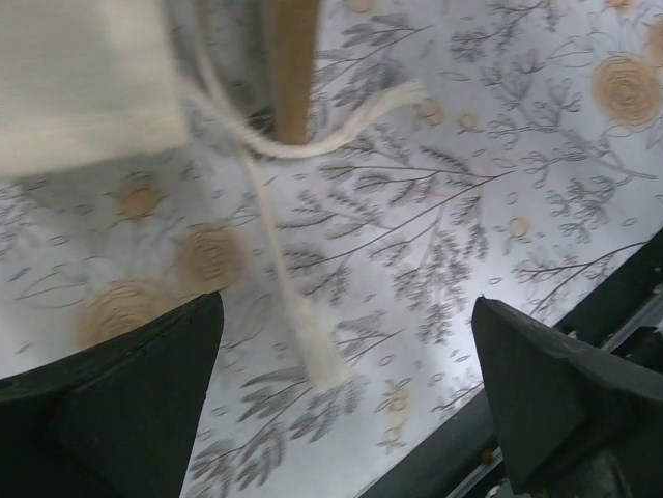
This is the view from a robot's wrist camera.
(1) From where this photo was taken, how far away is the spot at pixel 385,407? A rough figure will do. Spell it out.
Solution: Eighteen centimetres
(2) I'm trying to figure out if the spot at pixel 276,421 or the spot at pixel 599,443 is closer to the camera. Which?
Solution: The spot at pixel 599,443
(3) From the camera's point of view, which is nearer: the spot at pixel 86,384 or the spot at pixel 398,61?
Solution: The spot at pixel 86,384
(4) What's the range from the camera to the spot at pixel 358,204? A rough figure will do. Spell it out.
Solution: Twenty centimetres
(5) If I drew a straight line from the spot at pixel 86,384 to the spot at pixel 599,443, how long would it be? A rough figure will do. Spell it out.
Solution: Nine centimetres
